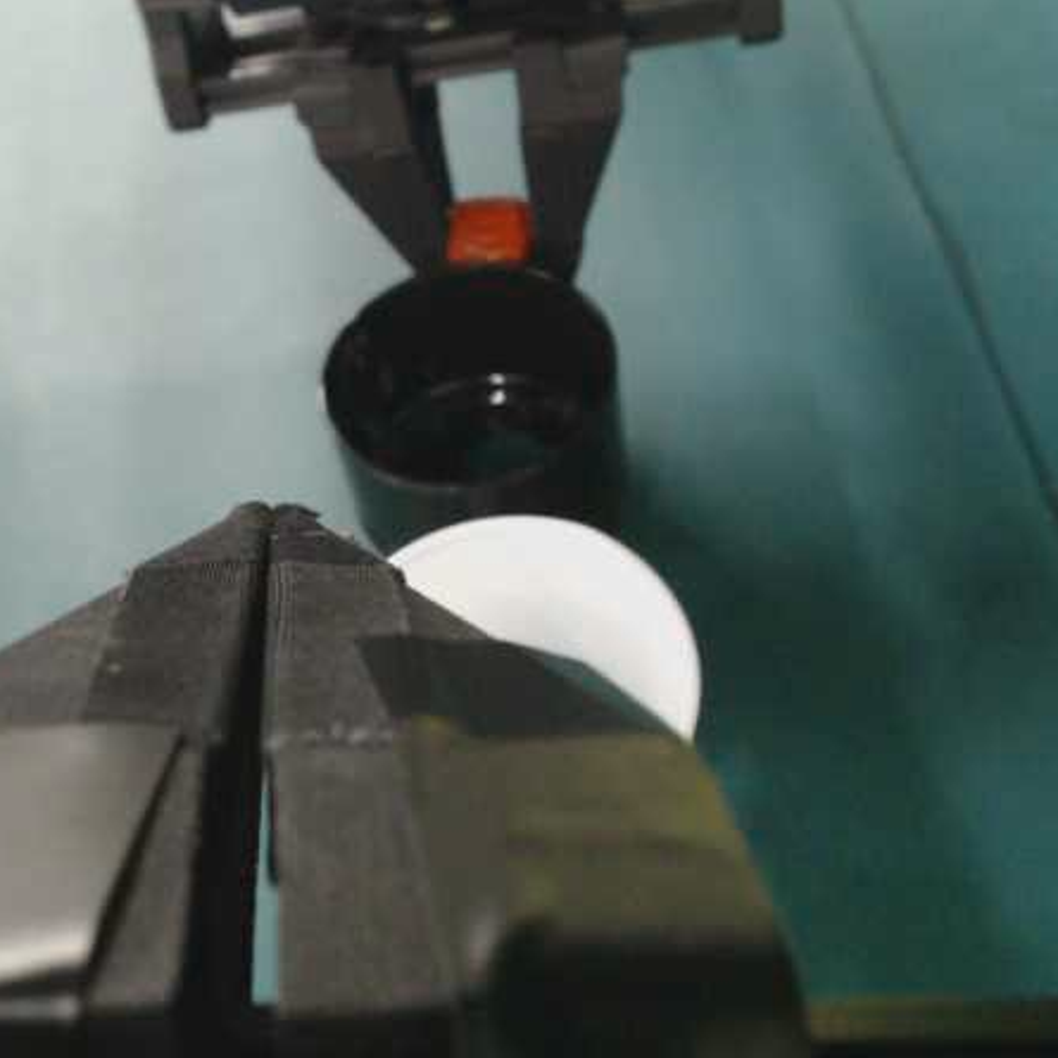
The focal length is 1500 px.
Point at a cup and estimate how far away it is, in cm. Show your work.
Position in the image: (578, 619)
Endpoints: (443, 529), (700, 665)
Size in the image = √((700 − 443)² + (665 − 529)²) = 291 px
True size ≈ 6.5 cm
Depth = focal length × true size / size in the image = 1500 × 6.5 / 291 = 33.5 cm
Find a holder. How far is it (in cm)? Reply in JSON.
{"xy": [471, 405], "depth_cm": 40.4}
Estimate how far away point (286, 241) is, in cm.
49.1
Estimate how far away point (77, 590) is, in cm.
42.5
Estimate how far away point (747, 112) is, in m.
0.487
